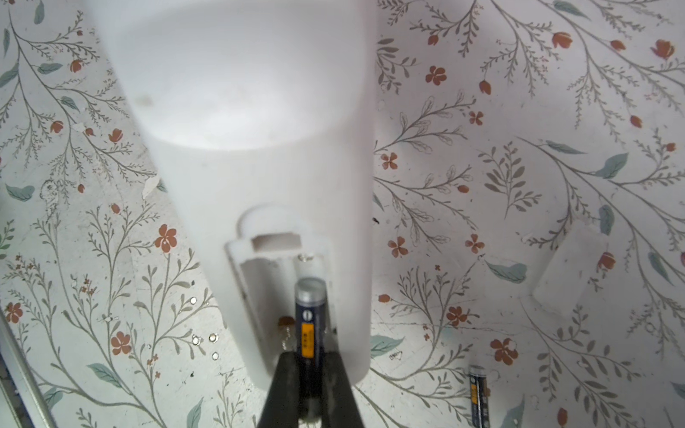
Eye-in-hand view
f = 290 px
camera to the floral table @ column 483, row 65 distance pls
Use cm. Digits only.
24.7
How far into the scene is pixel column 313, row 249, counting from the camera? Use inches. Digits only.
2.8
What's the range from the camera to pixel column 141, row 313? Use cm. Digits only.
20.4
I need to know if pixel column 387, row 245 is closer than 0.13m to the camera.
No.
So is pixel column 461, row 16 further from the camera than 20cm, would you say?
Yes.
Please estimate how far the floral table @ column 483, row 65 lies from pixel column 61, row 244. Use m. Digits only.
0.368
